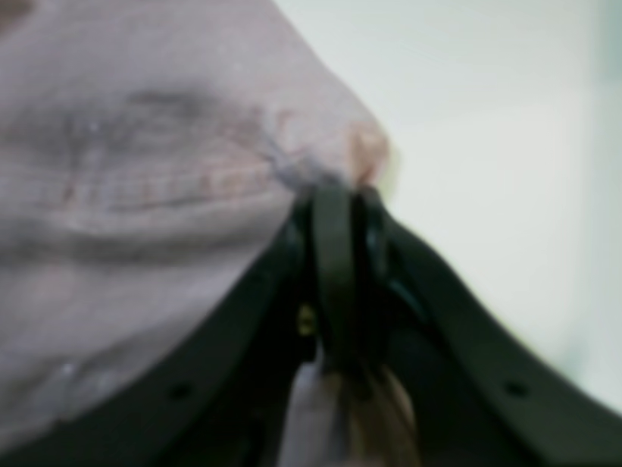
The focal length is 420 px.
The depth of point x=7, y=282 is 13.2 centimeters.
Point x=74, y=141 lies at a distance from point x=392, y=1 of about 10.5 centimeters.
Point x=557, y=347 is at a depth of 10.4 centimeters.
The distance between the lens and point x=410, y=39 is 12.4 centimeters.
In the real scene, point x=339, y=50 and point x=557, y=347 are separated by 10.5 centimeters, point to point.
The camera is separated from point x=383, y=187 by 11.8 centimeters.
Along the camera's viewing axis, point x=339, y=50 is 12.6 centimeters out.
